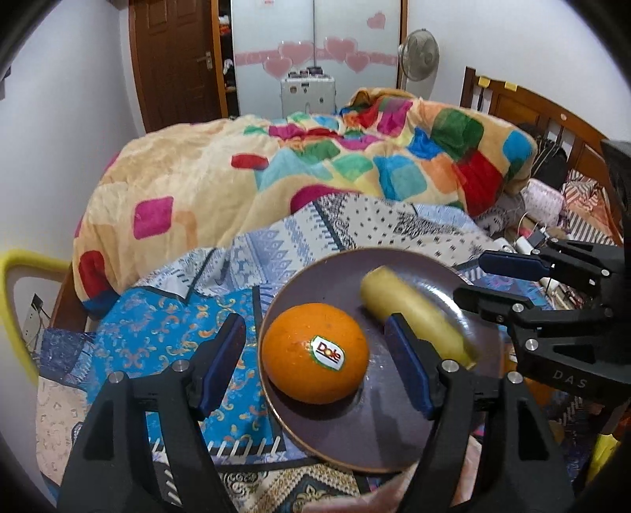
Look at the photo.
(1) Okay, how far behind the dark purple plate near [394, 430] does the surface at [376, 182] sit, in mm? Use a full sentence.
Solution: The extra depth of the surface at [376, 182] over the dark purple plate near [394, 430] is 325 millimeters.
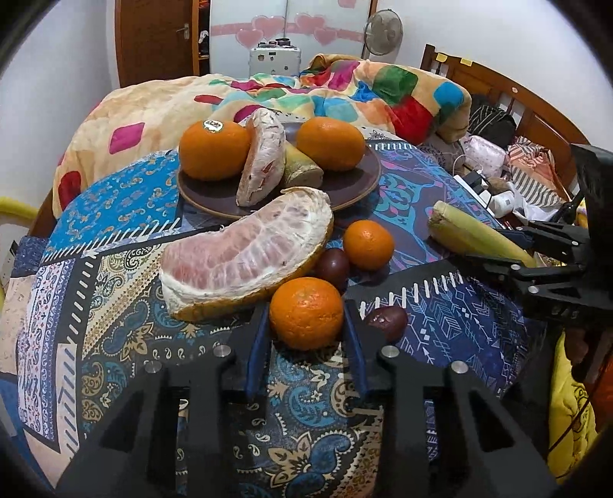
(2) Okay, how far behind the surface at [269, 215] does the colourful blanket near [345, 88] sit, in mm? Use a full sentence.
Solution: The extra depth of the colourful blanket near [345, 88] over the surface at [269, 215] is 573 millimeters.
